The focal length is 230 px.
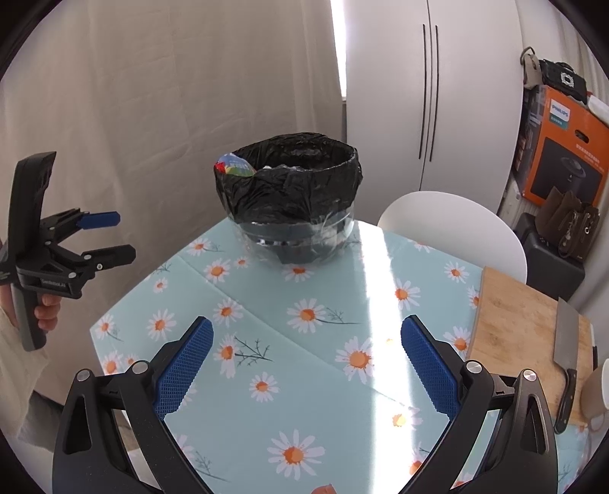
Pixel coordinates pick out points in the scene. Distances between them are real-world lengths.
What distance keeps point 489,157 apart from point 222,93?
1.234 m

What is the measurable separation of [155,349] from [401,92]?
1.403m

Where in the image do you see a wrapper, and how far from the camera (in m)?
(234, 167), 0.328 m

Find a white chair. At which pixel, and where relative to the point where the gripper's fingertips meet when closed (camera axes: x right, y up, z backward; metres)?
[449, 228], offset (0.329, 0.091, -0.325)

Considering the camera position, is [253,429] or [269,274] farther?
[269,274]

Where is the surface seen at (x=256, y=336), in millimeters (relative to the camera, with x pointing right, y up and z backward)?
(-69, -123, -326)

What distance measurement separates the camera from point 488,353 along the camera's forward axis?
0.769 ft

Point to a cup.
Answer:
(598, 395)

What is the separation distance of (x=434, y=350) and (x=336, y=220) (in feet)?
0.954

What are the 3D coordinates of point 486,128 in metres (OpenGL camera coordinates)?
(0.899, 0.611, -0.762)

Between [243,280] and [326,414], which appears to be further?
[243,280]

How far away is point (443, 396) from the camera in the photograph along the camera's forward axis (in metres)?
0.062

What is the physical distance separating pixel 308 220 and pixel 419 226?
313mm

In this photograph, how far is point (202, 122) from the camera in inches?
23.67

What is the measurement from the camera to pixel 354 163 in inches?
12.71

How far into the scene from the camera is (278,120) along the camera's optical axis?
0.844m

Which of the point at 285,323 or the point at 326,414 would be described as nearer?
the point at 326,414

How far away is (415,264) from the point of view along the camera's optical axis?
404 mm

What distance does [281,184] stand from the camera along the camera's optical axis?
0.881ft

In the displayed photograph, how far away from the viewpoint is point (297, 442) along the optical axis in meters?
0.208
